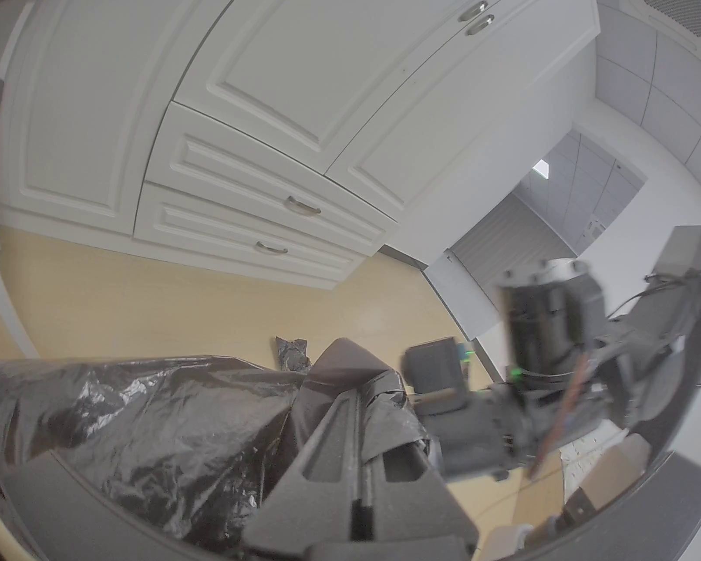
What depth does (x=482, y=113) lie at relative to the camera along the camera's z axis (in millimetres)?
554

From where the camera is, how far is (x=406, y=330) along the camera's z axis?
1.314m

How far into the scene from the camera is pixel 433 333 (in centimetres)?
157.3

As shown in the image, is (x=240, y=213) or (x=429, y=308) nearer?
(x=240, y=213)

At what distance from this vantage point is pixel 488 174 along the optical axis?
5.513ft

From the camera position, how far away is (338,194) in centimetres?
63.1

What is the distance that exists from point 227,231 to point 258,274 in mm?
227

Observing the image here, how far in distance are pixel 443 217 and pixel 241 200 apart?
6.093ft

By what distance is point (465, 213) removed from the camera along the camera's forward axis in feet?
6.681

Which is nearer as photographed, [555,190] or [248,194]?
[248,194]

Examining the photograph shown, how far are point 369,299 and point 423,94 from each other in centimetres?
101.0

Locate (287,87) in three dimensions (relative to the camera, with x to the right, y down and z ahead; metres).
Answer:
(-0.132, -0.393, 0.366)

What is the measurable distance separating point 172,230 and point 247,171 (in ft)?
0.864

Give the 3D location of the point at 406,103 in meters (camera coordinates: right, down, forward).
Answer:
(0.140, -0.456, 0.477)

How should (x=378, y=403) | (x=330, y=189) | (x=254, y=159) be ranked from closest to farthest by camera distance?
1. (x=378, y=403)
2. (x=254, y=159)
3. (x=330, y=189)

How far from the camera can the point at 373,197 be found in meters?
0.701

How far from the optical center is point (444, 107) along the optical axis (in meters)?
0.512

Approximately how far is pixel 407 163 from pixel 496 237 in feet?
18.677

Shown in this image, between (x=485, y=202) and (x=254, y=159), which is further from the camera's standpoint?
(x=485, y=202)

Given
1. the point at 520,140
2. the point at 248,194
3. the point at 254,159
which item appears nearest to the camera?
the point at 254,159

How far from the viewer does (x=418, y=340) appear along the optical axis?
1.332 m

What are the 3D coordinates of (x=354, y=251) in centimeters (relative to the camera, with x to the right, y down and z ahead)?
(1.6, -11.3, 88.5)

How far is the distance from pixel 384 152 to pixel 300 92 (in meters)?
0.287
